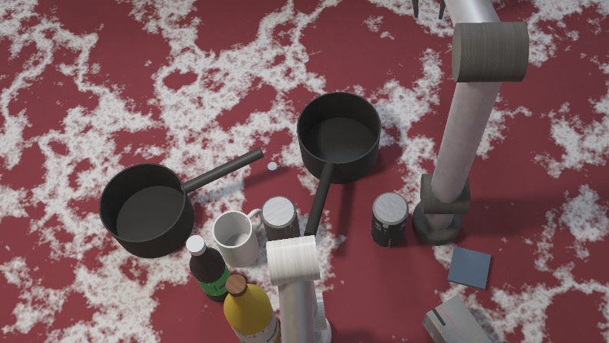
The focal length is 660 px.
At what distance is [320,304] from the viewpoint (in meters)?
1.065

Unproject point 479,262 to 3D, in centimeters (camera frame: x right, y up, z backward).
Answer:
(33.5, -17.5, -126.2)

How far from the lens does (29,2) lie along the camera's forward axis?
1664mm

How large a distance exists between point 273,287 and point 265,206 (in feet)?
0.554

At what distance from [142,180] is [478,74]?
80.0cm

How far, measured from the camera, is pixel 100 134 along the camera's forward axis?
1.464 m

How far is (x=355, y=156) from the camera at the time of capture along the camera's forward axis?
1.392m

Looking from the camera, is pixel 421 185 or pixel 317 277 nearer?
pixel 317 277

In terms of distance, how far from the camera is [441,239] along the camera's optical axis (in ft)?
4.144

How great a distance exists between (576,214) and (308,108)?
575mm

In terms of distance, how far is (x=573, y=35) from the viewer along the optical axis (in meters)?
1.509

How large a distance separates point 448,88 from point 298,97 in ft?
1.093

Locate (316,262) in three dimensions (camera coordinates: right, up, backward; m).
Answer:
(0.016, -0.122, -0.882)

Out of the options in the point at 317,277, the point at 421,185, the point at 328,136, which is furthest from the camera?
the point at 328,136

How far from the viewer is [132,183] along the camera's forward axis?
1354 millimetres

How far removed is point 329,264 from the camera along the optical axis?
128.8cm

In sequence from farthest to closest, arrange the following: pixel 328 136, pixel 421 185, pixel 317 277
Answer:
pixel 328 136
pixel 421 185
pixel 317 277

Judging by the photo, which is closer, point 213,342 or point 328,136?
point 213,342

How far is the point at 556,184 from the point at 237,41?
0.786 m

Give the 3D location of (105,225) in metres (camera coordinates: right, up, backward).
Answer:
(-0.382, -0.104, -1.261)

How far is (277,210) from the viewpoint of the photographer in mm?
1216

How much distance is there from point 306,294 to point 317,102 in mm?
562
